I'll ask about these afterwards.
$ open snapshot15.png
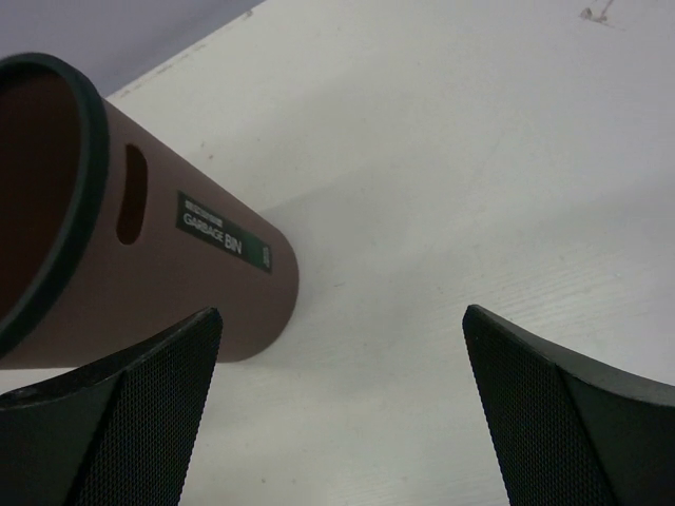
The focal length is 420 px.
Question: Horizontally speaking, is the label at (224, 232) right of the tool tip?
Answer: No

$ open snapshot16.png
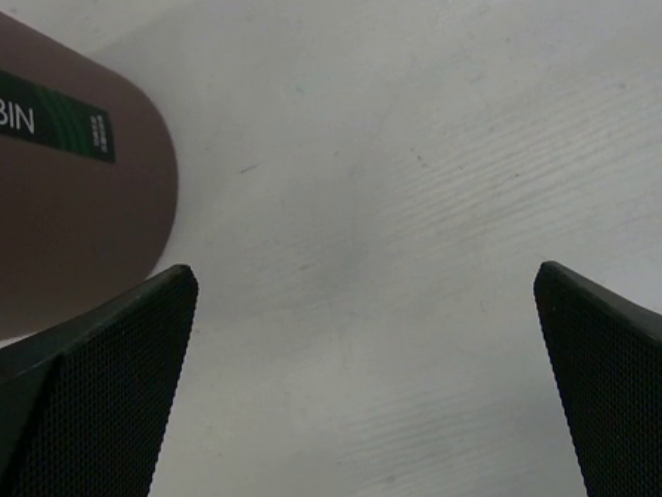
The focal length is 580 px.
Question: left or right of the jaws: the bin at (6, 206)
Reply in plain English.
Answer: Left, judging by the image.

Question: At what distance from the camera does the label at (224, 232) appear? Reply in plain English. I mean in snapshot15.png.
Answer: It's roughly 306 millimetres from the lens.

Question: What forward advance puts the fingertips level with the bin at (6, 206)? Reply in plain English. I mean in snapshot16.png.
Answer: That'd be 52 millimetres.

